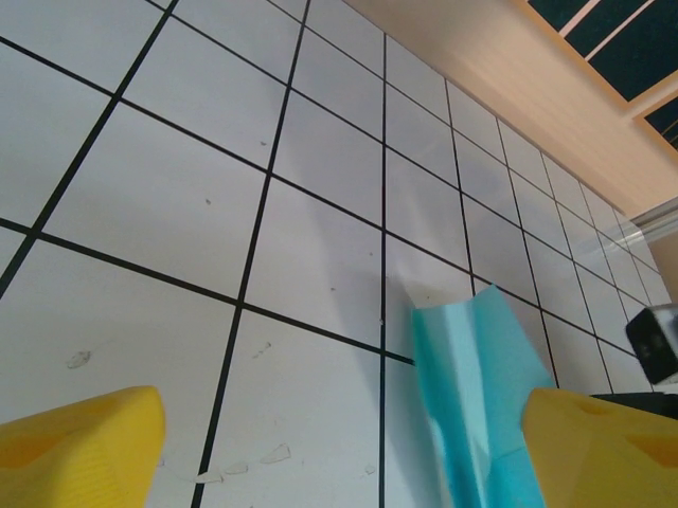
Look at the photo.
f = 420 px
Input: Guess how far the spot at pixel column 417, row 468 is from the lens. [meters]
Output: 0.246 m
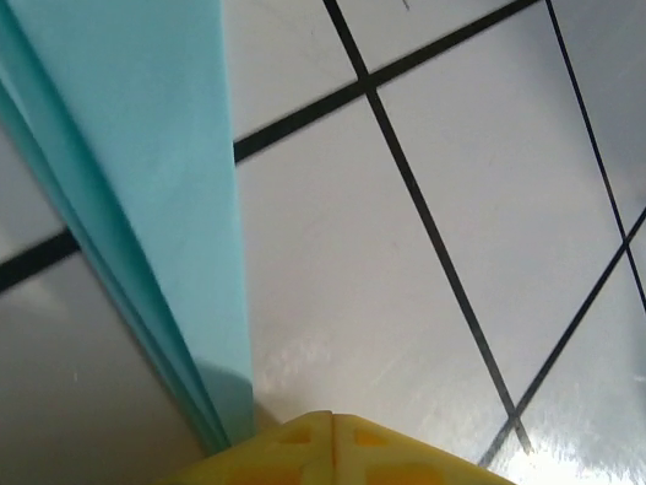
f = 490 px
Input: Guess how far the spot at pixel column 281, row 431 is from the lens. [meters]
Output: 0.081 m
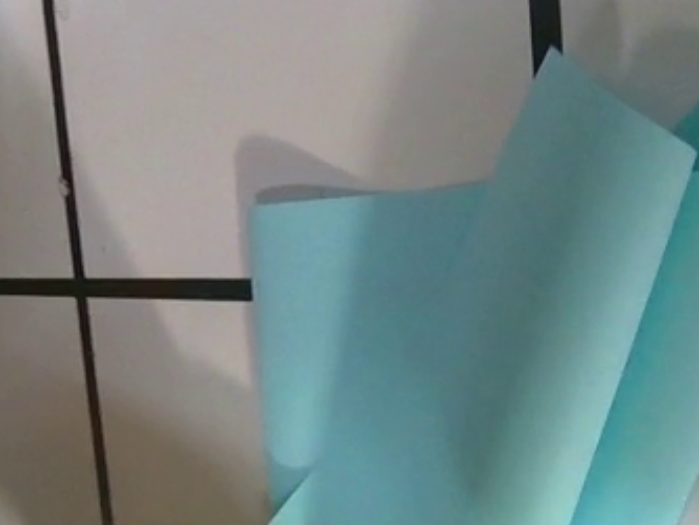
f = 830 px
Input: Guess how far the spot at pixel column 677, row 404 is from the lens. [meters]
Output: 0.103 m
